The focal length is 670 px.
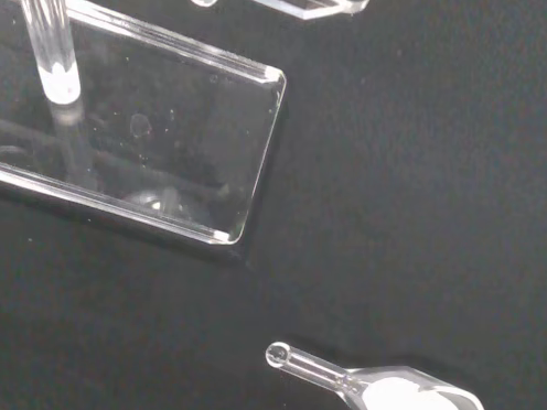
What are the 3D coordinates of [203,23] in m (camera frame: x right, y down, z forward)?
(-0.036, -0.094, 0.356)

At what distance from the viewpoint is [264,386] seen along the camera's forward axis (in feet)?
1.003

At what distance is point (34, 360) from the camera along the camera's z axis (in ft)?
0.953

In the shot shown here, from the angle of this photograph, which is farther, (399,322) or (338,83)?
(338,83)

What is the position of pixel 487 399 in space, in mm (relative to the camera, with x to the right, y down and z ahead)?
(104, 95, 325)

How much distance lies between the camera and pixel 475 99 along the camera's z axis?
375 millimetres

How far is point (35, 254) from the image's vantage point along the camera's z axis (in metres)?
0.304

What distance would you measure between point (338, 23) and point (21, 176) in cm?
18.3

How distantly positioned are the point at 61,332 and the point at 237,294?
0.261ft

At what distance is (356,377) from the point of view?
1.010ft

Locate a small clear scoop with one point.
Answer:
[400, 406]

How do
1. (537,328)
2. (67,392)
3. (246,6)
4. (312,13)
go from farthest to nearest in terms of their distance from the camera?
(246,6)
(537,328)
(67,392)
(312,13)

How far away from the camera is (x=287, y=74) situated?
1.170 feet

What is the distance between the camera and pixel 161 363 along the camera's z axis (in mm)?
300

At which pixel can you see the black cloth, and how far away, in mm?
[479, 180], 360 mm

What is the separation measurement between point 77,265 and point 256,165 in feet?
0.319

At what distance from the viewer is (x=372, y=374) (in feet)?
1.015

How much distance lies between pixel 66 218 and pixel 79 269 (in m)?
0.025

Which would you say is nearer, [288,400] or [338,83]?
[288,400]

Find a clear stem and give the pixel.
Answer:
(49, 43)
